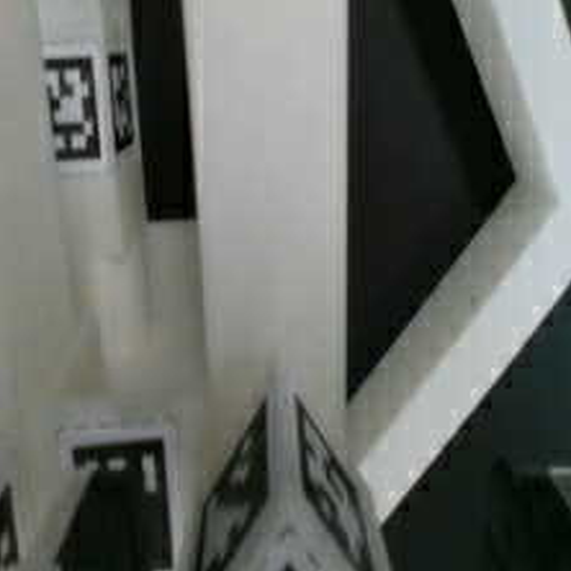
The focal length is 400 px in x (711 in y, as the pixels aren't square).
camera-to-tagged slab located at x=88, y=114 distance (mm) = 146
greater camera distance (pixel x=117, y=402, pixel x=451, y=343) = pixel x=451, y=343
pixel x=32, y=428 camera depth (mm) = 90
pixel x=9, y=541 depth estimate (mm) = 85
